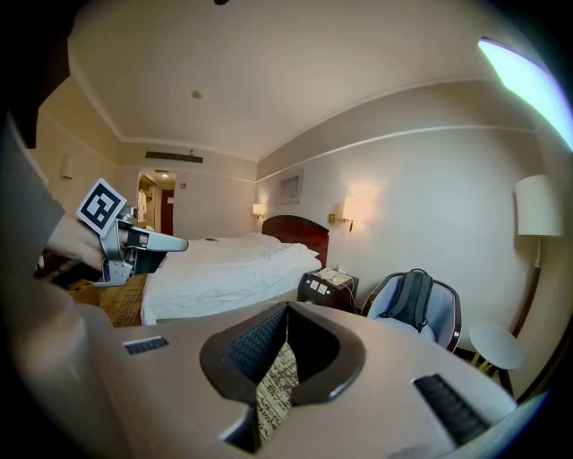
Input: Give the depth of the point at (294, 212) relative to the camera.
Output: 2.47 m.
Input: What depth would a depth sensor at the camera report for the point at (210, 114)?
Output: Estimated at 1.72 m.
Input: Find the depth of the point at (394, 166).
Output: Roughly 1.15 m.
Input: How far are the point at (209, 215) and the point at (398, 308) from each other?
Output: Approximately 3.90 m.
